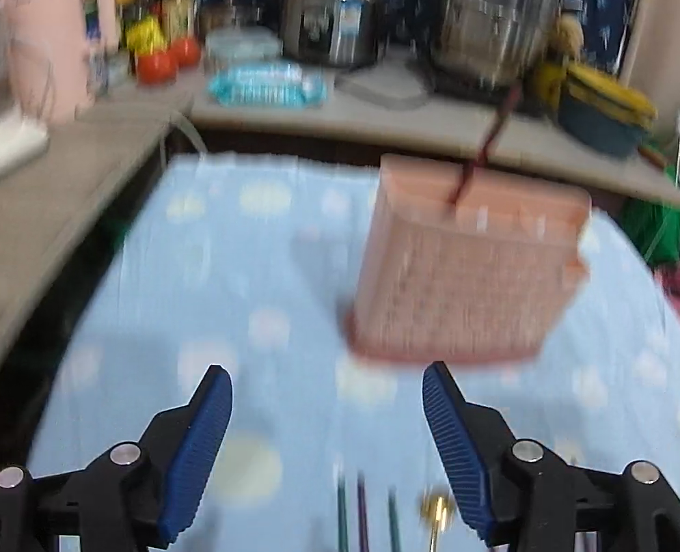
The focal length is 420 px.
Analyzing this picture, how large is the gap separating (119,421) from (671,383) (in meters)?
0.539

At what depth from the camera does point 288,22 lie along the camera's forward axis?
2.615 ft

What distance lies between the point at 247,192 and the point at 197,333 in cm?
21.4

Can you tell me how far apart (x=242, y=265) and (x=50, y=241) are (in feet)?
0.630

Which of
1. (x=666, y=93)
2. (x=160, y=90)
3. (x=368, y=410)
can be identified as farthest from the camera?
(x=666, y=93)

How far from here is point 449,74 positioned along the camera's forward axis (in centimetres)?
81.2

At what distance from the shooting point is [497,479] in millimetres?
71

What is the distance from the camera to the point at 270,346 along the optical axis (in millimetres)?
333

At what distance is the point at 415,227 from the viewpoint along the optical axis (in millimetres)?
251

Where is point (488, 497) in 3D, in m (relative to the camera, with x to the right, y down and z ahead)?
(0.028, 0.042, 0.068)

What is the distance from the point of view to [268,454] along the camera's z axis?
0.878ft

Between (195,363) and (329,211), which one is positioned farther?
(329,211)

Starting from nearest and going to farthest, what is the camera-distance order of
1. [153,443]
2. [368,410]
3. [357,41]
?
1. [153,443]
2. [368,410]
3. [357,41]

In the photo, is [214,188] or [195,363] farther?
[214,188]

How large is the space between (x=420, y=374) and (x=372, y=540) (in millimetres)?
142

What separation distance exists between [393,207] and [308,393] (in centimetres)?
15.2

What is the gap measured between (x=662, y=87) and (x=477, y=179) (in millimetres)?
1151

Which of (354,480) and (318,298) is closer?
(354,480)

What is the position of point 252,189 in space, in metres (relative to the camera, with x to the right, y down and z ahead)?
(-0.105, -0.104, 0.493)

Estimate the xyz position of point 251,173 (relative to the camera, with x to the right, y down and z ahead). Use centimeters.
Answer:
(-11.3, -13.1, 52.0)

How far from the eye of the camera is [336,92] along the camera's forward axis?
0.752 m

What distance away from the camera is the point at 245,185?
0.497 m

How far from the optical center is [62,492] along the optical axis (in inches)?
2.50
